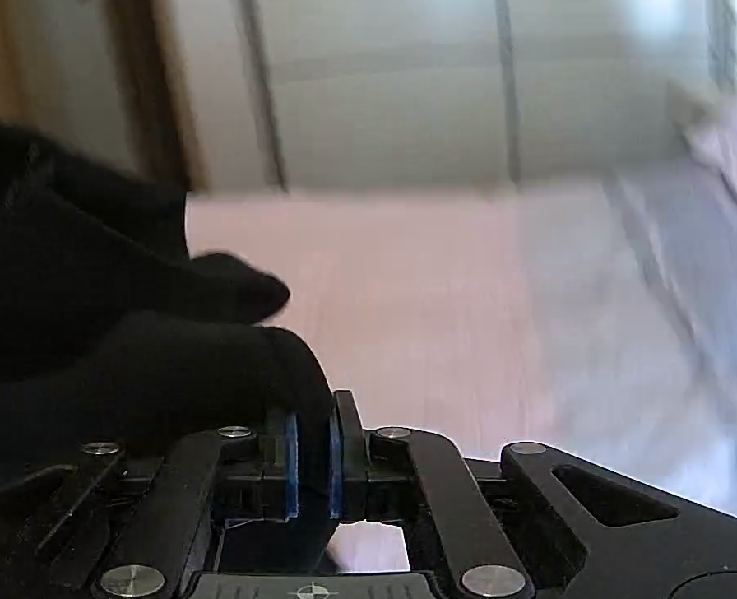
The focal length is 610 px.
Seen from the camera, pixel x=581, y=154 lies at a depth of 196.5 centimetres.
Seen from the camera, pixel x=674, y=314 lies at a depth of 82.5 centimetres.
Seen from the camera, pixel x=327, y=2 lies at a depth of 181.4 centimetres.
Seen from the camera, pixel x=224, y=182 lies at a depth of 215.3 centimetres.
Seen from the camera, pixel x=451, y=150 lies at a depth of 201.9 centimetres.
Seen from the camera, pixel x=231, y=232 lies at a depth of 121.8 centimetres.
